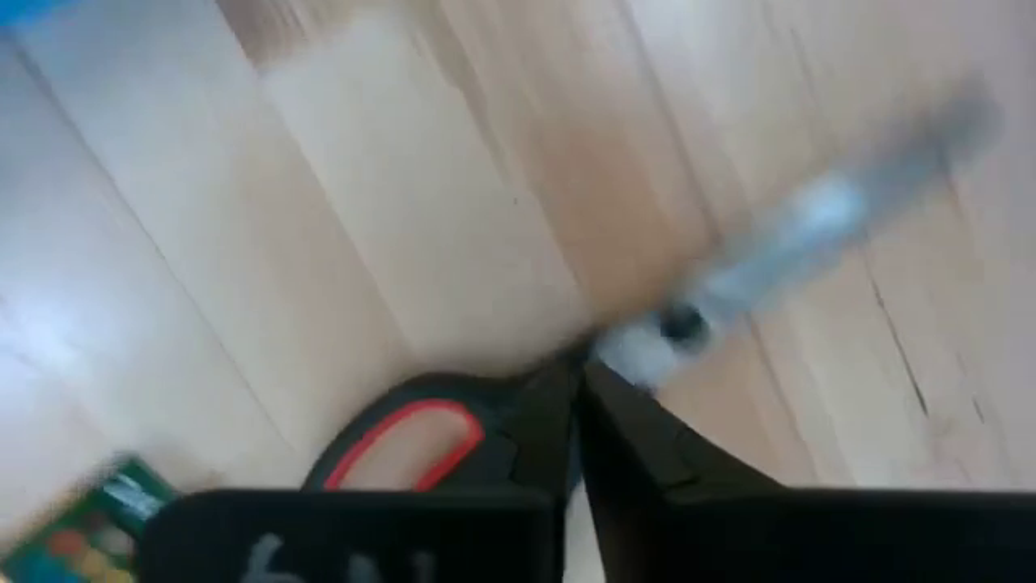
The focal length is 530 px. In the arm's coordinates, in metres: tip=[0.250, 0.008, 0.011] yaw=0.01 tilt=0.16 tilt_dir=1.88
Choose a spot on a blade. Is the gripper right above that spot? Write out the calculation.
Blade: at (842, 212)
Going straight down, the gripper lands at: (570, 345)
Error right in the image ~ 0.064 m
Error up in the image ~ 0.034 m
Image right, in the arm's axes = (cos(yaw), sin(yaw)) = (cos(0.01), sin(0.01)) = (1.000, 0.010)
Image up, in the arm's axes = (-sin(yaw), cos(yaw)) = (-0.010, 1.000)
Move = error right * image right + error up * image up = 0.064 * (1.000, 0.010) + 0.034 * (-0.010, 1.000) = (0.064, 0.035) m
Target = tip + move = (0.250, 0.008) + (0.064, 0.035) = (0.314, 0.043) m
Length of the move = sqrt(0.064**2 + 0.035**2) = 0.073 m
Lined up (within 0.02 m)? 0.073 >= 0.02, so no
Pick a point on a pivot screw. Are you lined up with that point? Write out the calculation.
Pivot screw: at (680, 326)
Going straight down, the gripper lands at: (570, 345)
Error right in the image ~ 0.028 m
Error up in the image ~ 0.006 m
Image right, in the arm's axes = (cos(yaw), sin(yaw)) = (cos(0.01), sin(0.01)) = (1.000, 0.010)
Image up, in the arm's axes = (-sin(yaw), cos(yaw)) = (-0.010, 1.000)
Move = error right * image right + error up * image up = 0.028 * (1.000, 0.010) + 0.006 * (-0.010, 1.000) = (0.028, 0.006) m
Target = tip + move = (0.250, 0.008) + (0.028, 0.006) = (0.278, 0.014) m
Length of the move = sqrt(0.028**2 + 0.006**2) = 0.029 m
Lined up (within 0.02 m)? 0.029 >= 0.02, so no
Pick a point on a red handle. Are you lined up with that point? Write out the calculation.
Red handle: at (397, 446)
Going straight down, the gripper lands at: (570, 345)
Error right in the image ~ -0.046 m
Error up in the image ~ -0.029 m
Image right, in the arm's axes = (cos(yaw), sin(yaw)) = (cos(0.01), sin(0.01)) = (1.000, 0.010)
Image up, in the arm's axes = (-sin(yaw), cos(yaw)) = (-0.010, 1.000)
Move = error right * image right + error up * image up = -0.046 * (1.000, 0.010) + (-0.029) * (-0.010, 1.000) = (-0.046, -0.029) m
Target = tip + move = (0.250, 0.008) + (-0.046, -0.029) = (0.204, -0.021) m
Length of the move = sqrt((-0.046)**2 + (-0.029)**2) = 0.054 m
Lined up (within 0.02 m)? 0.054 >= 0.02, so no
